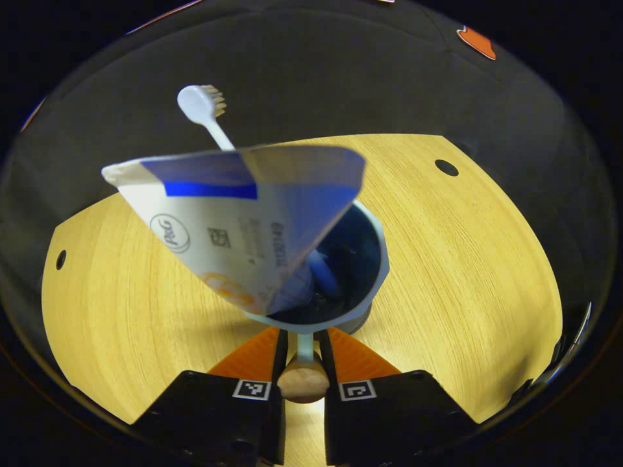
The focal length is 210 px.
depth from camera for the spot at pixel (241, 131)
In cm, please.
25.6 centimeters
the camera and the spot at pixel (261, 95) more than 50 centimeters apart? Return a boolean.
false
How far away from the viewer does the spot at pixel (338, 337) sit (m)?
0.103 meters
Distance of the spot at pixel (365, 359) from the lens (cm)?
8.1 centimeters
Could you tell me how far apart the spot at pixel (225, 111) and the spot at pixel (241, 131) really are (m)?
0.046 meters
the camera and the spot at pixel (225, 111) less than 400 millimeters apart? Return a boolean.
true
